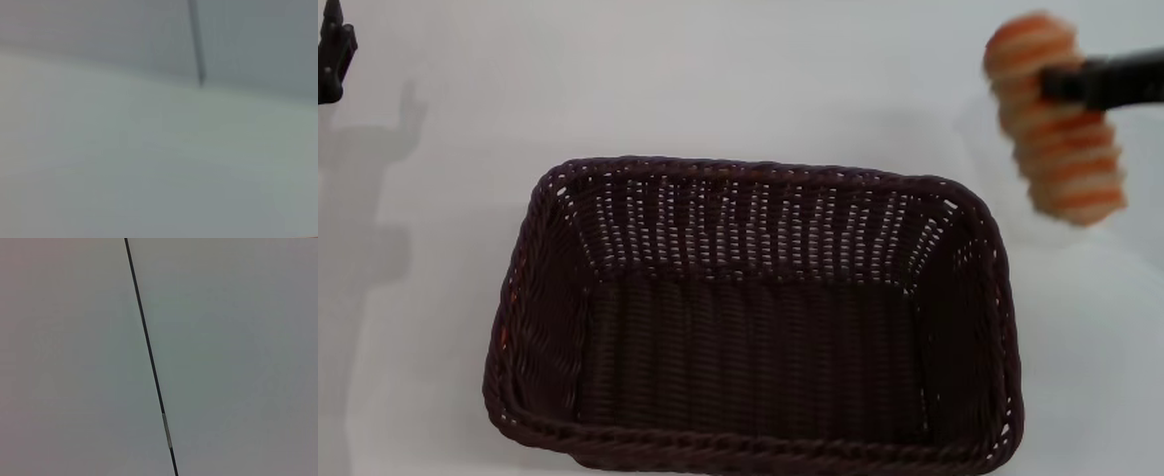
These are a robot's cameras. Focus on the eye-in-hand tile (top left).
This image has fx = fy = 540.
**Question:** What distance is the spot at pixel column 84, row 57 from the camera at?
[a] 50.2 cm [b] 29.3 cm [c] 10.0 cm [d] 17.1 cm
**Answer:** [a] 50.2 cm

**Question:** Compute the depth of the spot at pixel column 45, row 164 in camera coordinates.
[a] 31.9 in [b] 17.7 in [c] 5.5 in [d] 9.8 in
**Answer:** [b] 17.7 in

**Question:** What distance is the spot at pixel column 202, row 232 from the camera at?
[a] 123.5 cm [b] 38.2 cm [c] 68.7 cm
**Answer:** [b] 38.2 cm

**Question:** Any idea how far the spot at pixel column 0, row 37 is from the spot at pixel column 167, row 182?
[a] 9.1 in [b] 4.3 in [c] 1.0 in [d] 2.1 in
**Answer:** [a] 9.1 in

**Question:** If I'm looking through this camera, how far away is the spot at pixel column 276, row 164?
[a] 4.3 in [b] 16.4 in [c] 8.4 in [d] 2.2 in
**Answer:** [b] 16.4 in

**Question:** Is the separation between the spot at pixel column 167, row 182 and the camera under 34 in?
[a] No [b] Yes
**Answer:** [b] Yes

